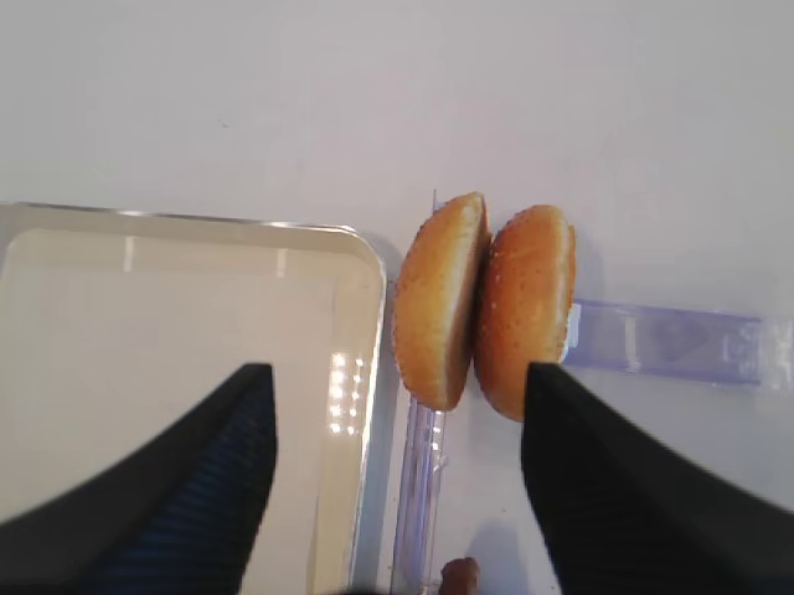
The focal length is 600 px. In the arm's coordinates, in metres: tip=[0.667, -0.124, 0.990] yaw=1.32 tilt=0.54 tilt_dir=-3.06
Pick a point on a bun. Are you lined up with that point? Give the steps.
Bun: at (434, 296)
Where the gripper would land: (453, 381)
Offset right in the picture ≈ -0.005 m
Offset up in the picture ≈ 0.031 m
Picture right, in the arm's axes = (cos(yaw), sin(yaw)) = (cos(1.32), sin(1.32)) = (0.248, 0.969)
Picture up, in the arm's axes = (-sin(yaw), cos(yaw)) = (-0.969, 0.248)
Move = offset right * picture right + offset up * picture up = -0.005 * (0.248, 0.969) + 0.031 * (-0.969, 0.248) = (-0.031, 0.003) m
Goal = tip + move = (0.667, -0.124) + (-0.031, 0.003) = (0.636, -0.121) m
Length of the move = sqrt((-0.031)^2 + 0.003^2) = 0.031 m
Lined up (within 0.02 m)? 0.031 >= 0.02, so no
